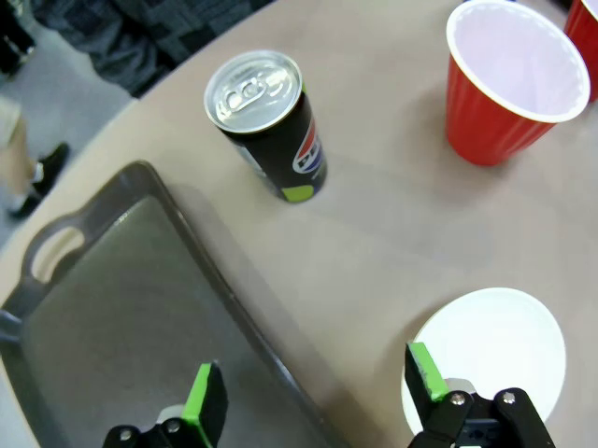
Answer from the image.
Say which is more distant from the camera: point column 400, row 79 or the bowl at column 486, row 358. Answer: point column 400, row 79
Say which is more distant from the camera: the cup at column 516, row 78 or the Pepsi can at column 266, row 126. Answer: cup
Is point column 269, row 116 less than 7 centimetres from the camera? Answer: No.
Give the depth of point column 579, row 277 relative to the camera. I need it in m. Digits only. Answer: 0.229
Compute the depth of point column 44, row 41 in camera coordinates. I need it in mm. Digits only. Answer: 1426
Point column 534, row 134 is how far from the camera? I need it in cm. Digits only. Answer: 17.3
